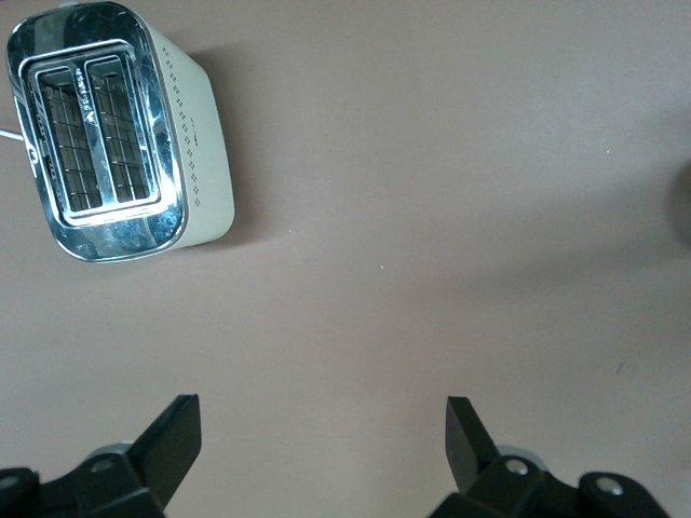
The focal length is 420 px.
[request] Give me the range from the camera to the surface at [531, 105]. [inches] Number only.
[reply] 21.9
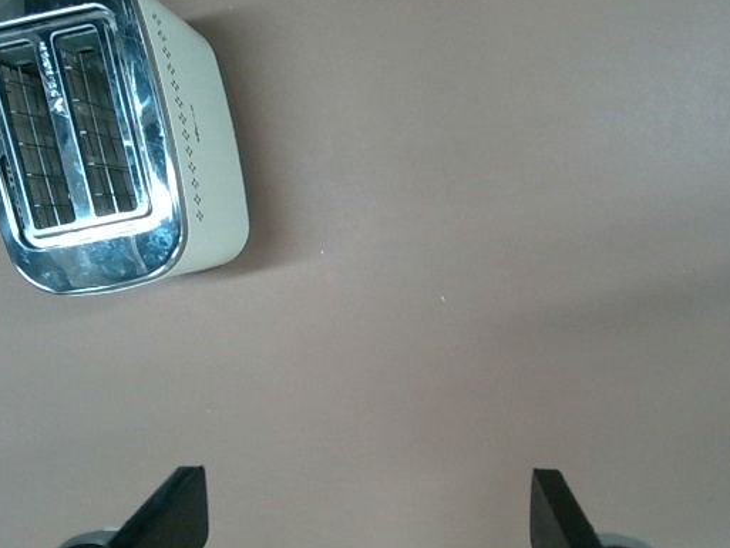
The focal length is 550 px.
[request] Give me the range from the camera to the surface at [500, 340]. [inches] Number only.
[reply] 23.3
